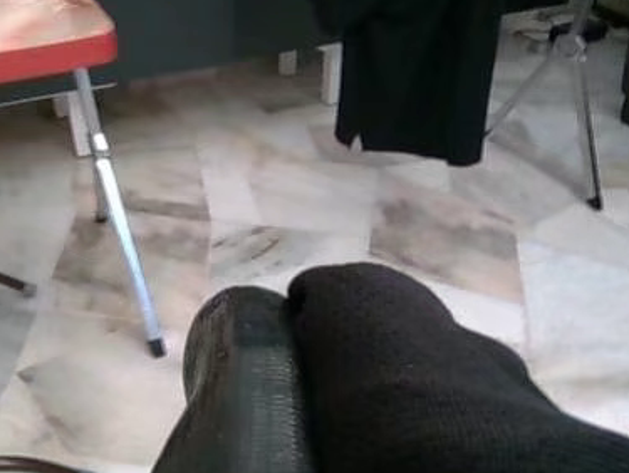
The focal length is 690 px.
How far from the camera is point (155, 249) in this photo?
140.5cm

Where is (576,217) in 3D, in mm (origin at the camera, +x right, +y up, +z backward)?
(586, 41, -1592)

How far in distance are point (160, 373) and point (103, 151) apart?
38.6 cm

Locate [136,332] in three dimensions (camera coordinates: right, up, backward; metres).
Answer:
(-0.322, -0.175, -1.202)

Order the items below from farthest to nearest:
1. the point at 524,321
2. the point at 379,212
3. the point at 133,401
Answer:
the point at 379,212
the point at 524,321
the point at 133,401

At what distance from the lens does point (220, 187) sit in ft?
5.29

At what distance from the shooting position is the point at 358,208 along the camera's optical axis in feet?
5.14

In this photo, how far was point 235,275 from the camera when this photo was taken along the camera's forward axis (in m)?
1.35

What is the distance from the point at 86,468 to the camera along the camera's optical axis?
0.96 metres

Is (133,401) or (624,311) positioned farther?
(624,311)

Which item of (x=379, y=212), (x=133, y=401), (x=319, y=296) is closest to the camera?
(x=319, y=296)

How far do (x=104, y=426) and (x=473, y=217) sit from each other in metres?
0.93

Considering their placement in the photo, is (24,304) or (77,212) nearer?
(24,304)

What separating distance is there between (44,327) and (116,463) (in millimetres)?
342

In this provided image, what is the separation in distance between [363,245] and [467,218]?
0.27 meters

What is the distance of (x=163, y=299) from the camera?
1.28 meters

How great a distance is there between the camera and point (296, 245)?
1.44 meters

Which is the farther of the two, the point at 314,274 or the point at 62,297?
the point at 62,297

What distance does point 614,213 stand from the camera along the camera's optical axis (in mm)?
1614

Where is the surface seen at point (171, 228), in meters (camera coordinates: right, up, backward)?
(-0.311, 0.015, -1.465)

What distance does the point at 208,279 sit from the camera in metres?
1.33

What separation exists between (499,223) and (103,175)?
876mm
